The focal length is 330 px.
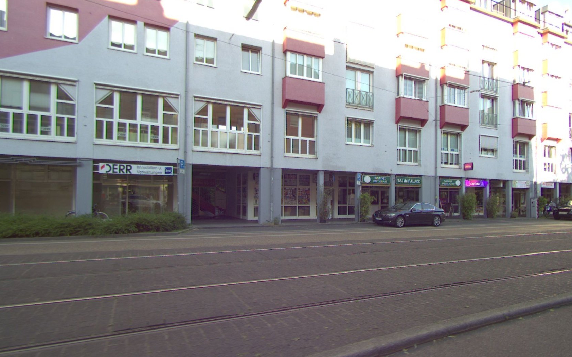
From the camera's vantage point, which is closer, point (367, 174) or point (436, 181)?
point (367, 174)

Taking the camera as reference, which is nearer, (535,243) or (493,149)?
(535,243)

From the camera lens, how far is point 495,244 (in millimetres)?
9632

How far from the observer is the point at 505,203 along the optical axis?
27.7m

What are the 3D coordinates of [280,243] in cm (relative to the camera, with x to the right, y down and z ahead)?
(-20, 202, 1080)

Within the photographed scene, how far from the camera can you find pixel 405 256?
770cm

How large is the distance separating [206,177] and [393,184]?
630 inches

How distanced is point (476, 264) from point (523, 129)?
2714 centimetres

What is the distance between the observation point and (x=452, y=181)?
82.3 ft

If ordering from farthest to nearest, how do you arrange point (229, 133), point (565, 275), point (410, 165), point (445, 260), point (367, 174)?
point (410, 165) → point (367, 174) → point (229, 133) → point (445, 260) → point (565, 275)

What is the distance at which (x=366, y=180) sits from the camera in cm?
2168

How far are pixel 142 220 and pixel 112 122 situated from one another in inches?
197

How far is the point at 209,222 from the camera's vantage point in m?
18.8

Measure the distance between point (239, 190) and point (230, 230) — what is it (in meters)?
7.08

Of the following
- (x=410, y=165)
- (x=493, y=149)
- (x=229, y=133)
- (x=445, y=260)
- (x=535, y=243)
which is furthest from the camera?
(x=493, y=149)

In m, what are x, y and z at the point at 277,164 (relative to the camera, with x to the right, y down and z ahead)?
(-0.50, -0.77, 19.01)

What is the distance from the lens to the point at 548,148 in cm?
3094

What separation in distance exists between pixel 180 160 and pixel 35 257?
9.56 m

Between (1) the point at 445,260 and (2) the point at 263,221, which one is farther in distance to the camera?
(2) the point at 263,221

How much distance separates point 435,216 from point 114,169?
59.2 ft

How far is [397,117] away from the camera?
2254cm

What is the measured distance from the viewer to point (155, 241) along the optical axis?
11599mm

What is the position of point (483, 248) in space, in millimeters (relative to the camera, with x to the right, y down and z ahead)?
(5345, 1819, 8960)
